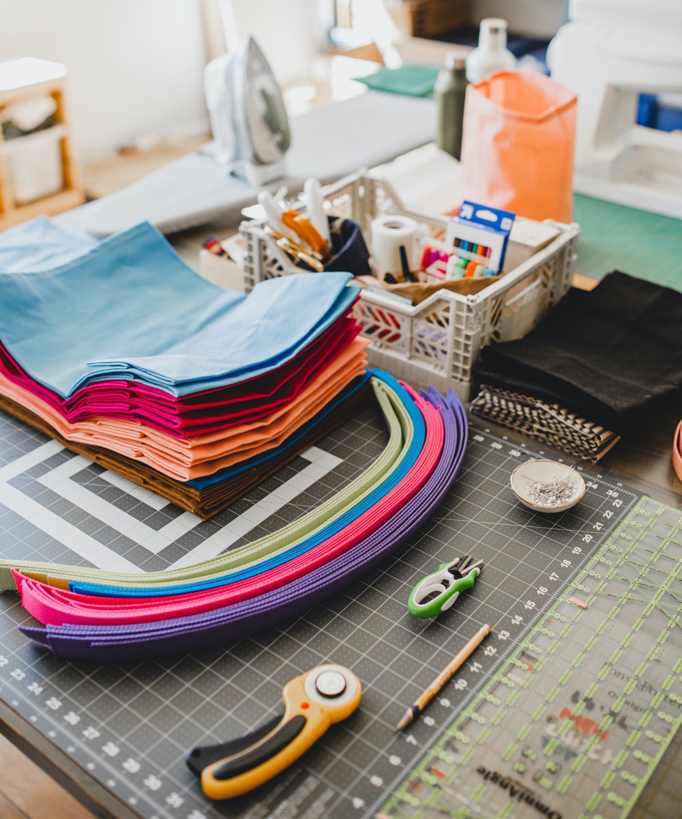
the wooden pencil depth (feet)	5
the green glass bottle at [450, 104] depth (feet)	8
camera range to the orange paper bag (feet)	6
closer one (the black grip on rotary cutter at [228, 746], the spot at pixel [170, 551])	black grip on rotary cutter at [228, 746]
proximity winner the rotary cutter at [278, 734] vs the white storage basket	rotary cutter
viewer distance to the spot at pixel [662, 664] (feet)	5
